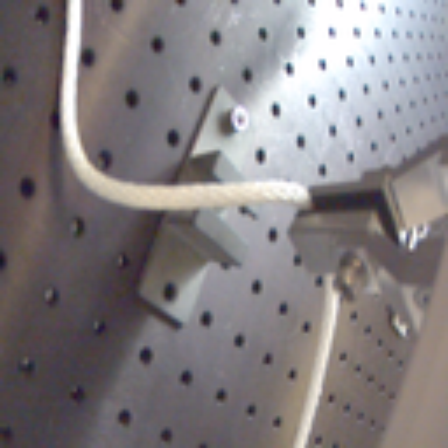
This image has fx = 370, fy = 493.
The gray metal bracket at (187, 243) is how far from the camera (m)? 0.171 m.
